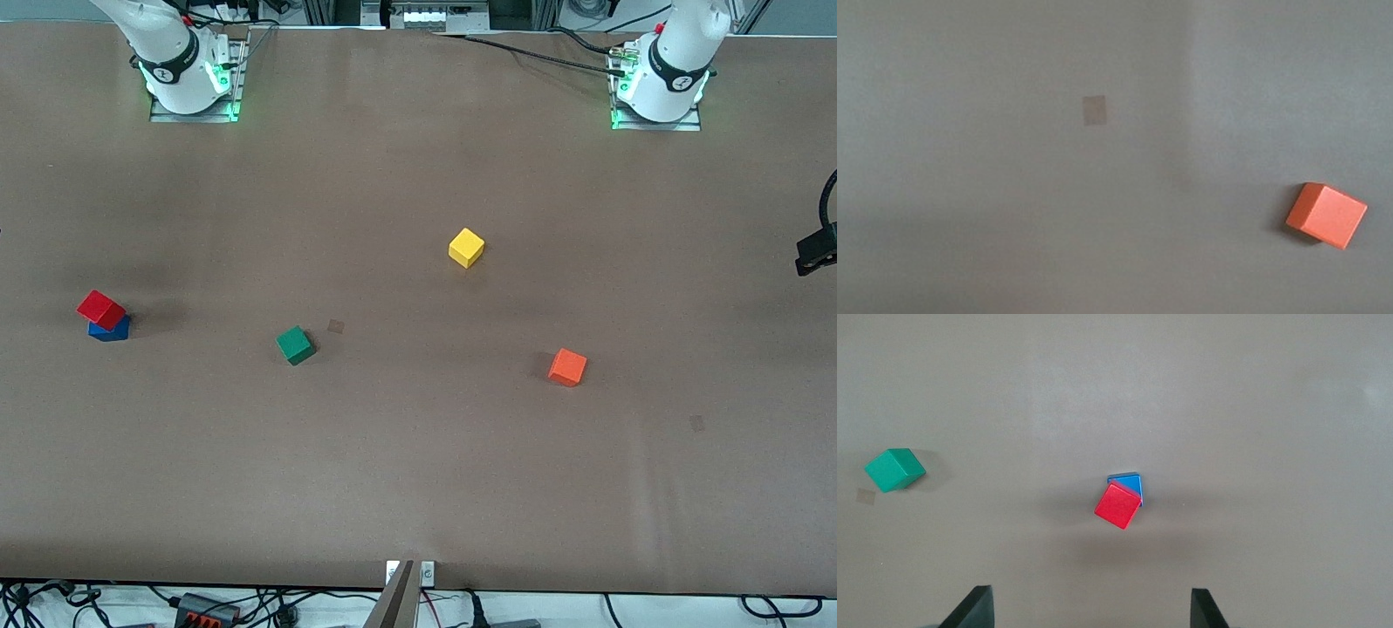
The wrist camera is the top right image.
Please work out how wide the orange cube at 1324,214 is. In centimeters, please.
My estimate is 6.4 centimeters.

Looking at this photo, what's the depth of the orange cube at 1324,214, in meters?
Around 0.513 meters.

